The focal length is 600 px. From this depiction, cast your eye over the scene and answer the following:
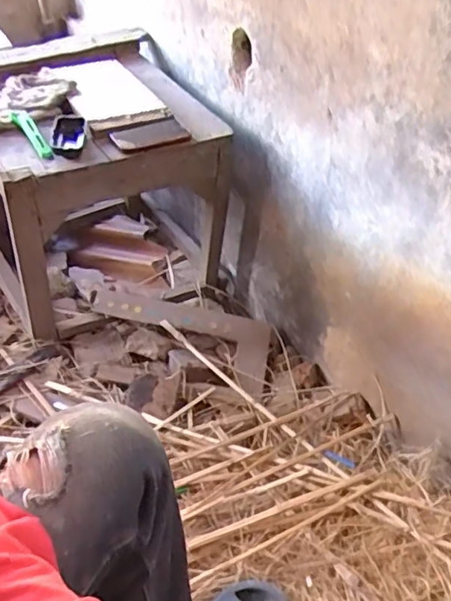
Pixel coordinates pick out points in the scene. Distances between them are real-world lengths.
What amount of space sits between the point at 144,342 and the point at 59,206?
329mm

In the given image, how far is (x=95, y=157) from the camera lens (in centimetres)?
102.9

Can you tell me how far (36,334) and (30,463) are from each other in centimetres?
82.3

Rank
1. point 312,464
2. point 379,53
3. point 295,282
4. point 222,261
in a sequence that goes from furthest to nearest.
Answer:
point 222,261 > point 295,282 > point 312,464 > point 379,53

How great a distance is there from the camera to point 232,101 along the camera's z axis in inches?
44.89

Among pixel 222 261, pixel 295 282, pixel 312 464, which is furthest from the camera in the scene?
pixel 222 261

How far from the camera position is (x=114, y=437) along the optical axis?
452 mm

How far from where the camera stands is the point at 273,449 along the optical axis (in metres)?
1.041

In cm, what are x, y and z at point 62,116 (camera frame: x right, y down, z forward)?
(-28.7, -32.2, 107.5)

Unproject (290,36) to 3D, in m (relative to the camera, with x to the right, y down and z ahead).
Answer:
(0.103, -0.417, 0.990)

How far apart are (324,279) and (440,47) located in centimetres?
45.7

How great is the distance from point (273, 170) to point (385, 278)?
0.313m

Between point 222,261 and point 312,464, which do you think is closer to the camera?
point 312,464

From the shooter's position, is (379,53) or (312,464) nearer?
(379,53)

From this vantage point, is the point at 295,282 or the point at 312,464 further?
the point at 295,282

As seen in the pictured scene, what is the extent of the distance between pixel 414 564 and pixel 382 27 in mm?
776

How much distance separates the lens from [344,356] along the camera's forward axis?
1167 mm

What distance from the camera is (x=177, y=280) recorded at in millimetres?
1435

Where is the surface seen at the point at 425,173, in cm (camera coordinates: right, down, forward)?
(27.8, -17.5, 85.5)

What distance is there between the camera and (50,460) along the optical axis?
1.413 ft

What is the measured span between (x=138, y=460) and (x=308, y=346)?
0.835m

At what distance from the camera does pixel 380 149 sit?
0.907 meters

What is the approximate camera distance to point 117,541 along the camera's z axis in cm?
44.4
